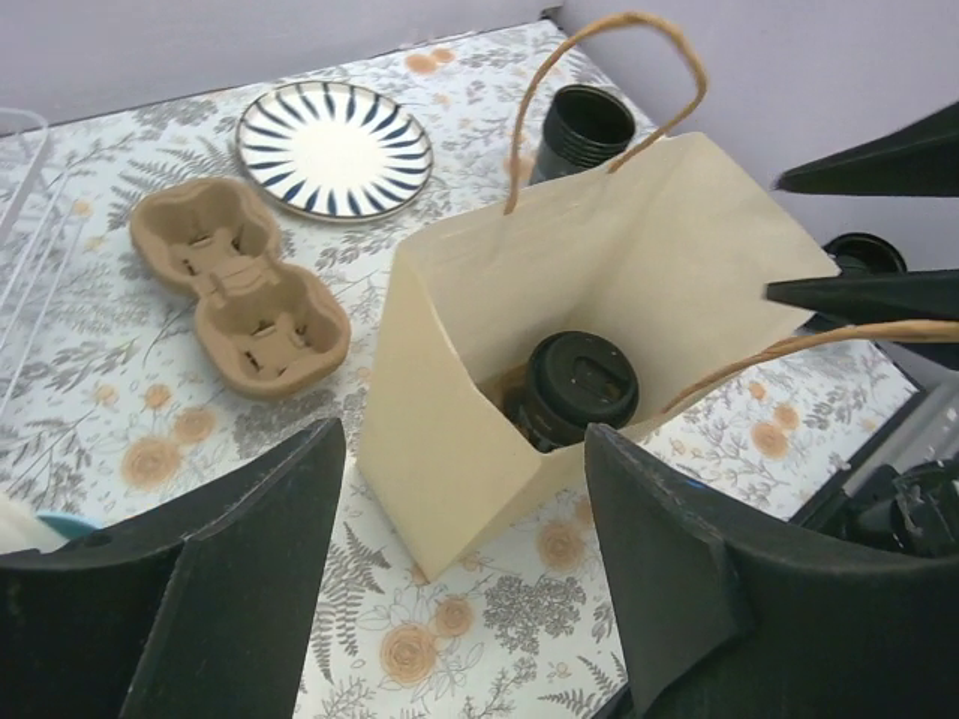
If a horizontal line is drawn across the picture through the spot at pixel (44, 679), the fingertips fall above it.
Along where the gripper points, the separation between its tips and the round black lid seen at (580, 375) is 7.5 inches.
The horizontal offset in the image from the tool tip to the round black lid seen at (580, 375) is 3.3 inches to the right.
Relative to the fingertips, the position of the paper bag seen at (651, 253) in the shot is higher.
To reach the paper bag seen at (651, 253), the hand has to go right.
